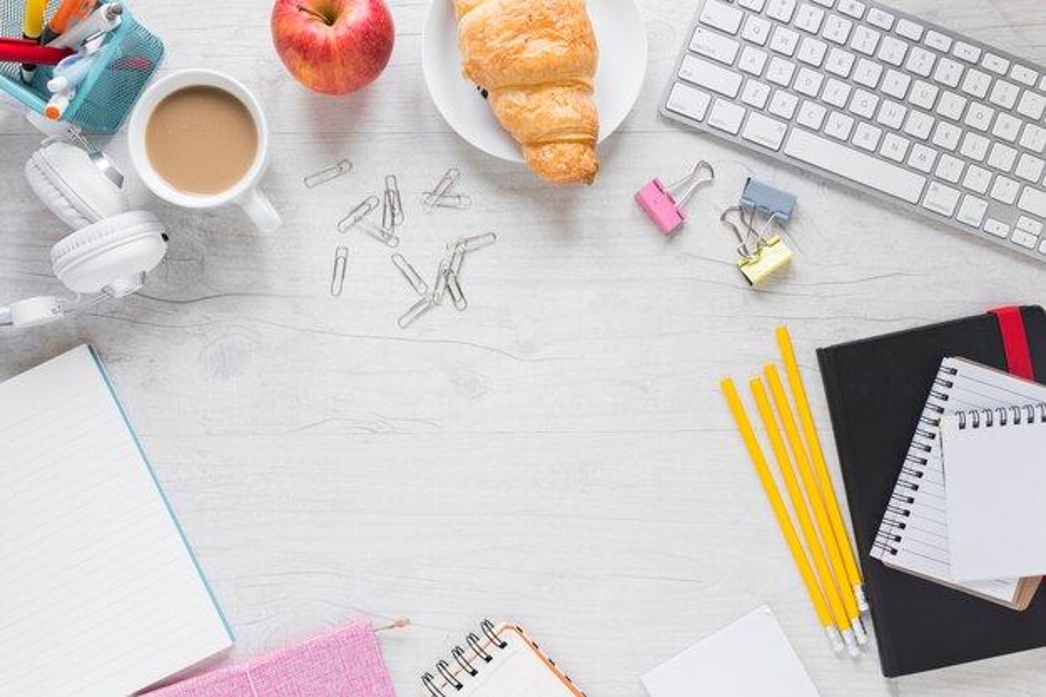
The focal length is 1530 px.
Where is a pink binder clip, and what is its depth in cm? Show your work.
Pixel: (667, 199)
Edge pixels: (647, 214), (710, 167)
Span in pixels = √((710 - 647)² + (214 - 167)²) = 79 px
Actual span ≈ 5.0 cm
Distance from the camera = focal length · actual span / span in pixels = 1530 · 5.0 / 79 = 96.8 cm
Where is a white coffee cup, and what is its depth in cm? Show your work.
Pixel: (228, 196)
Edge pixels: (149, 87), (276, 228)
Span in pixels = √((276 - 149)² + (228 - 87)²) = 190 px
Actual span ≈ 11.4 cm
Distance from the camera = focal length · actual span / span in pixels = 1530 · 11.4 / 190 = 91.8 cm
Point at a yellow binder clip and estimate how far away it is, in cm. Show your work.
Pixel: (757, 244)
Edge pixels: (737, 206), (771, 273)
Span in pixels = √((771 - 737)² + (273 - 206)²) = 75 px
Actual span ≈ 4.8 cm
Distance from the camera = focal length · actual span / span in pixels = 1530 · 4.8 / 75 = 97.9 cm
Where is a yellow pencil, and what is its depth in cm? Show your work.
Pixel: (821, 463)
Edge pixels: (781, 326), (864, 610)
Span in pixels = √((864 - 781)² + (610 - 326)²) = 296 px
Actual span ≈ 19.0 cm
Distance from the camera = focal length · actual span / span in pixels = 1530 · 19.0 / 296 = 98.2 cm
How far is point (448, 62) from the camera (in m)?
0.961
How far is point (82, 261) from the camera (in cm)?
90.3
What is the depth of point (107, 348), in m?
0.975
